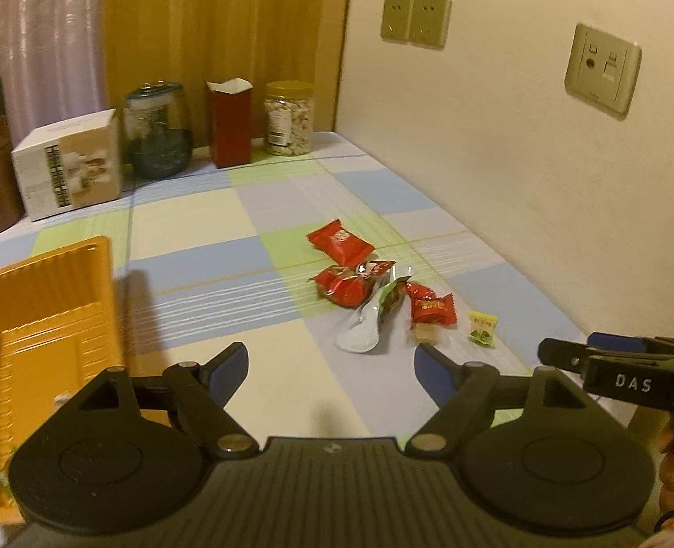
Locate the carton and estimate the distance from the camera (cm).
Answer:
(230, 119), 49.4 cm

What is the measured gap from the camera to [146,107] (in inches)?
16.59

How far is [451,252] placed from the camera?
42.1cm

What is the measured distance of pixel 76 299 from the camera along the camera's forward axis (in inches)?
10.93

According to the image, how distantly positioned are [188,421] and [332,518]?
1.68 inches

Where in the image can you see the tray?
[43, 306]

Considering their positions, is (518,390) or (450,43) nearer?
(518,390)

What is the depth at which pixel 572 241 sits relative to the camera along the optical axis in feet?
1.060

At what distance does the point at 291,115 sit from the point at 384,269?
381 mm

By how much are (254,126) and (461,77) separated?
438 millimetres

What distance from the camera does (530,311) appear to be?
0.347 meters

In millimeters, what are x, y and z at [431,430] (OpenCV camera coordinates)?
(21, 35, 65)

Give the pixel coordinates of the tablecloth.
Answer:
(199, 234)

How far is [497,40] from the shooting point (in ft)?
1.042

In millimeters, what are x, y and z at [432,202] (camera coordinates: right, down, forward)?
(157, -117, 522)

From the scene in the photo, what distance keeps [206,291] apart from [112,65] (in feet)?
1.635

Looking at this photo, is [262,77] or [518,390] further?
[262,77]

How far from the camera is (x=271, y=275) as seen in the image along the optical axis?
356mm

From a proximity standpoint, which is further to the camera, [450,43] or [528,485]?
[450,43]

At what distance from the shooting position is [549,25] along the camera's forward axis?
24.3 centimetres
